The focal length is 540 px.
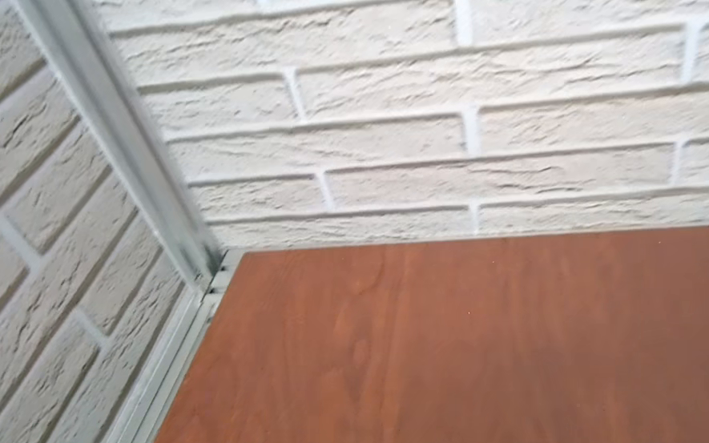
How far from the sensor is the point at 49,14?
41.9cm

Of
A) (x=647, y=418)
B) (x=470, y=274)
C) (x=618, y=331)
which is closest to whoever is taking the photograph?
(x=647, y=418)

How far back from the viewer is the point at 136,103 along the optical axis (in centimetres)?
49.2

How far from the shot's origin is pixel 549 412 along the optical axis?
1.156ft

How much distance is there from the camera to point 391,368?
42.1cm

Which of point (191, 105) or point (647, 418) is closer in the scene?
point (647, 418)

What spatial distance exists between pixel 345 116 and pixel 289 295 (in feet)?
0.531

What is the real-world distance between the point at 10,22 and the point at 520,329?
0.398m

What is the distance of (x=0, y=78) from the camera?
0.383m

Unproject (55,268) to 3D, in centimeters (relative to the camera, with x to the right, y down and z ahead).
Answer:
(-19.9, 3.2, 41.3)

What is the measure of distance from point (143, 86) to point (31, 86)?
0.357ft

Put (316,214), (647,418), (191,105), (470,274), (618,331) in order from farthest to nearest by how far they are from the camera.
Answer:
(316,214) → (191,105) → (470,274) → (618,331) → (647,418)

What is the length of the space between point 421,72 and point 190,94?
0.206 m

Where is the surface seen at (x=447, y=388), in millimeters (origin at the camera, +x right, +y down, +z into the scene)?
(71, 117, 392)

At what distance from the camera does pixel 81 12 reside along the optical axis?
44.3cm

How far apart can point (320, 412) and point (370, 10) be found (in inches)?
11.45

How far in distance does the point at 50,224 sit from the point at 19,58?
10.2 cm

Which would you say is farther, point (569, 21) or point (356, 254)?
point (356, 254)

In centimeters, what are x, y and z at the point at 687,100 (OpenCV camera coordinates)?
(27.9, -9.5, 41.2)

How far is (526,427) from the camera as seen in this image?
1.145 ft

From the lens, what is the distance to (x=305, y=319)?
0.489m

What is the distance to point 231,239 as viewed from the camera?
1.961ft

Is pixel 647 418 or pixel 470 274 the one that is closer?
pixel 647 418
